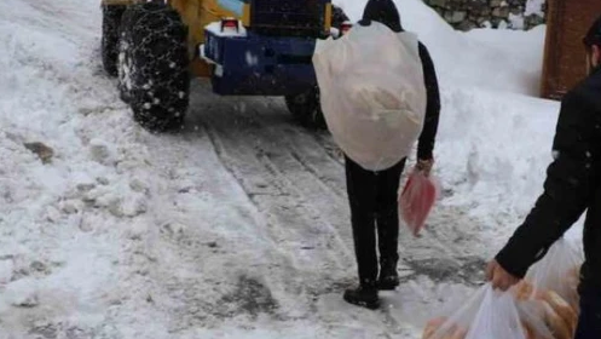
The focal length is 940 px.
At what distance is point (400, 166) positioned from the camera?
16.8 feet

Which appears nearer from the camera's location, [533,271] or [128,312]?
[533,271]

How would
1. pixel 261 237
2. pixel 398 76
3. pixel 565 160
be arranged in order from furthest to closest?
pixel 261 237
pixel 398 76
pixel 565 160

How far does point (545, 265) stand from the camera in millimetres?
3632

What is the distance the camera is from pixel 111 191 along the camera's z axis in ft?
22.5

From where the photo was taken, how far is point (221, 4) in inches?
357

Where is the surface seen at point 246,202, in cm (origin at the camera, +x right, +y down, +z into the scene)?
(-39, 24, 708)

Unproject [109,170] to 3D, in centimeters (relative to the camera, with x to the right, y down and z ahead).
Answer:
(-144, 0, 741)

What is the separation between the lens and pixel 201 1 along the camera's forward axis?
9.61 metres

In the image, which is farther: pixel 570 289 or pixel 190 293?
pixel 190 293

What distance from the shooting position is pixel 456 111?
30.4 ft

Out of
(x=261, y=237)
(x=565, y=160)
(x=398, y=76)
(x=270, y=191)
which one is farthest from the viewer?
(x=270, y=191)

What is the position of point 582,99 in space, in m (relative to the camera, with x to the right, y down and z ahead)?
(0.86, -0.21, 2.77)

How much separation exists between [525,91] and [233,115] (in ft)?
12.9

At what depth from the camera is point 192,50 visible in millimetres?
9885

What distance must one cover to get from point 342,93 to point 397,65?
0.33 metres

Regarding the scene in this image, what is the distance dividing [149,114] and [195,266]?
3315 mm

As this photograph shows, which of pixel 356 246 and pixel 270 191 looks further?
pixel 270 191

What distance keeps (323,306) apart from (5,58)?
276 inches

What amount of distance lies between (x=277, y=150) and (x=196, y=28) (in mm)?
1902

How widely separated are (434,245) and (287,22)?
3.17 metres

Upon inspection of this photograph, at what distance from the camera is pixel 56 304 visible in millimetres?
5044

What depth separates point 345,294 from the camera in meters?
5.22
